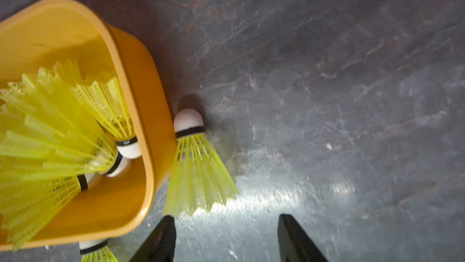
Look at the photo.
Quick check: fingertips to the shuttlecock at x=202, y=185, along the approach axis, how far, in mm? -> The shuttlecock at x=202, y=185: 50 mm.
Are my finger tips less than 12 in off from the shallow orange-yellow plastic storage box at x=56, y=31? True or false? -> True.
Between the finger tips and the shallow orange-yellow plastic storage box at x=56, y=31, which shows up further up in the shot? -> The shallow orange-yellow plastic storage box at x=56, y=31 is further up in the shot.
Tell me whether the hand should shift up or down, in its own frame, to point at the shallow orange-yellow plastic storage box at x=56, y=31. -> Move the gripper up.
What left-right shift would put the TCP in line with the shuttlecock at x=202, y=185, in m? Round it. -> That's 0.02 m to the left.
